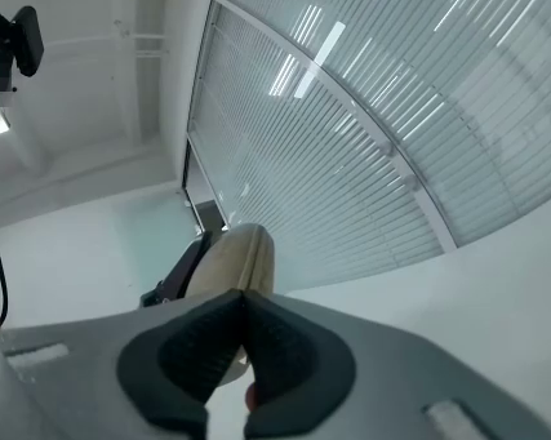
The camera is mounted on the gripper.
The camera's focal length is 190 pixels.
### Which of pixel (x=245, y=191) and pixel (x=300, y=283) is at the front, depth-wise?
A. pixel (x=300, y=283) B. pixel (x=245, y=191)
A. pixel (x=300, y=283)

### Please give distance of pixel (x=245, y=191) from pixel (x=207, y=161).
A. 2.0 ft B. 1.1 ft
A. 2.0 ft

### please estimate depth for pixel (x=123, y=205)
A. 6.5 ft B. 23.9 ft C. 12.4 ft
A. 6.5 ft

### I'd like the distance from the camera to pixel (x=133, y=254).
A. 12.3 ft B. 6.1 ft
B. 6.1 ft

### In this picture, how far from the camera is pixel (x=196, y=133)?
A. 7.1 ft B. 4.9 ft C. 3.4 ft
B. 4.9 ft

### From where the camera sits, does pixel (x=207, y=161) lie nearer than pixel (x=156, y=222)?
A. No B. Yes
B. Yes

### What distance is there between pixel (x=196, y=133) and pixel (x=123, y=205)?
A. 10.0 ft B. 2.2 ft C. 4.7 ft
C. 4.7 ft

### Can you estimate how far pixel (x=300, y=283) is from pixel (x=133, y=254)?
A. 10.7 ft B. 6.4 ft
B. 6.4 ft

